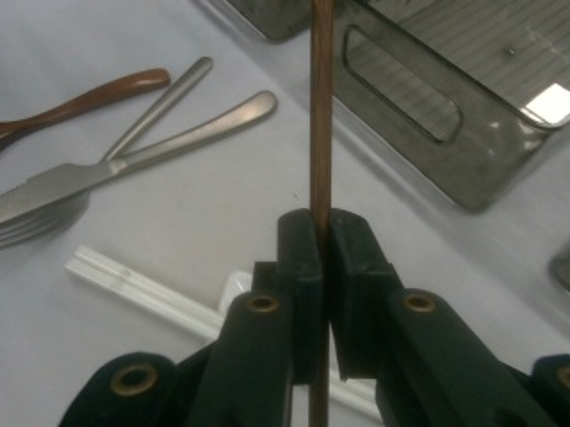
**Give me the range from the camera to the spot at pixel (510, 305). Report lengths in inches. No need to be exact.**
I'd estimate 8 inches.

**Give me the range from the camera to the spot at pixel (358, 395). Report lengths in inches. No need to be exact.**
I'd estimate 7 inches.

**Give me the range from the camera to the spot at pixel (492, 56). Report lengths in inches. No need to be exact.**
I'd estimate 11 inches.

**Give me the range from the camera to the spot at pixel (166, 93). Report lengths in inches. No need to be exact.**
I'd estimate 11 inches.

